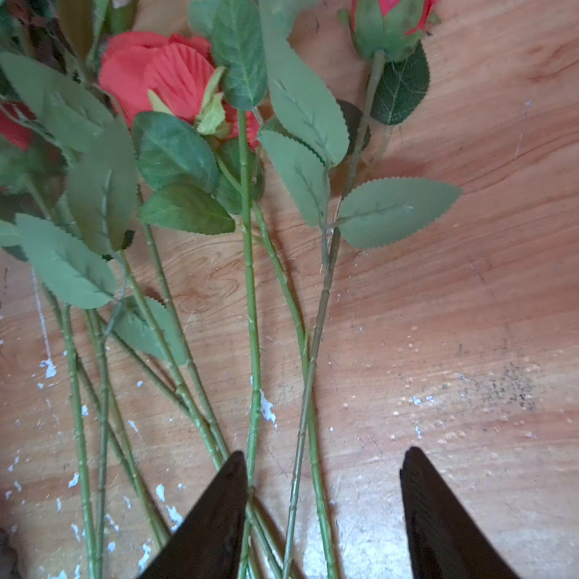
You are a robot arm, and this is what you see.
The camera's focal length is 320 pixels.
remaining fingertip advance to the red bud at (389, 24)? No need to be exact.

Something like 14 centimetres.

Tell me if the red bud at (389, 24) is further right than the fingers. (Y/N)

Y

